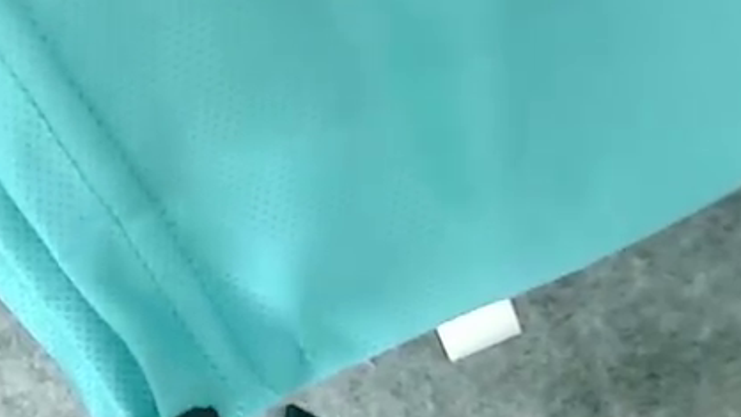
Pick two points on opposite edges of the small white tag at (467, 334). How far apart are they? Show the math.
Physical size ≈ 1.4 cm
Edges: (442, 345), (516, 314)
Size in pixels = √((516 - 442)² + (345 - 314)²) = 80 px
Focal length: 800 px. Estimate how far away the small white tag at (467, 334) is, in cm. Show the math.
Depth = focal length · physical size / size in pixels = 800 · 1.4 / 80 = 14.0 cm
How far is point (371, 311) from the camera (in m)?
0.143
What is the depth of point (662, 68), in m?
0.128
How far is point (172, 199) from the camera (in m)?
0.134
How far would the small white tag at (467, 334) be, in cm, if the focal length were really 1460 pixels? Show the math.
Depth = focal length · physical size / size in pixels = 1460 · 1.4 / 80 = 25.5 cm
